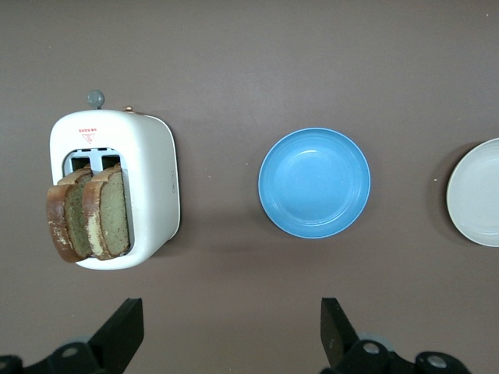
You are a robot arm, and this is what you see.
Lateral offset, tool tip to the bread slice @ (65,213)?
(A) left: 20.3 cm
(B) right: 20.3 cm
A
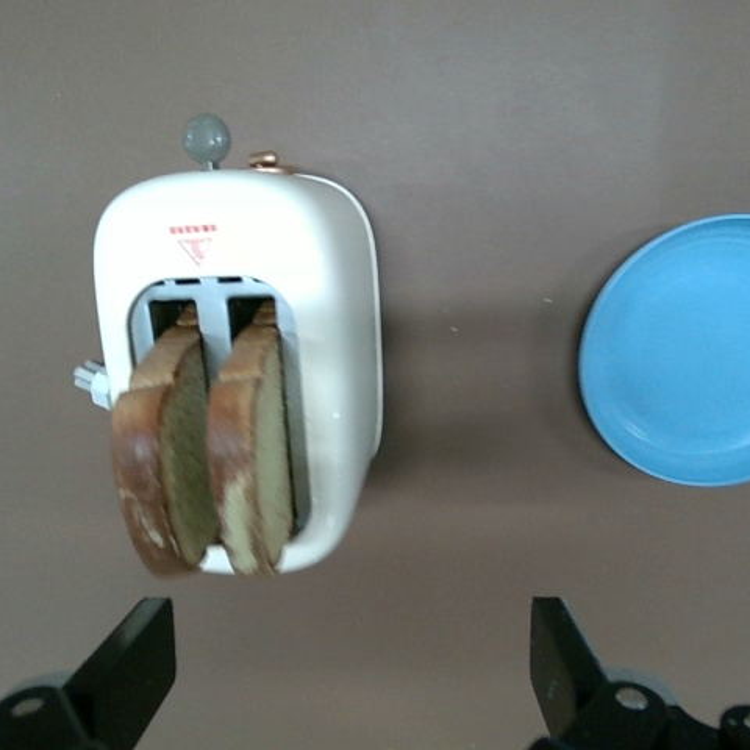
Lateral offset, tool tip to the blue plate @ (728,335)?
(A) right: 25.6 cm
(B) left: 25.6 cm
A
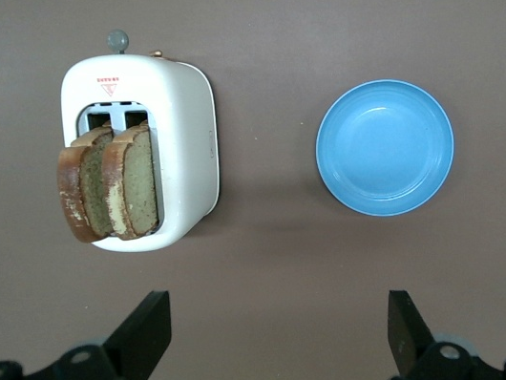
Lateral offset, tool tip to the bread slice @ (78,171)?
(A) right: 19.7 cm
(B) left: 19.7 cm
B
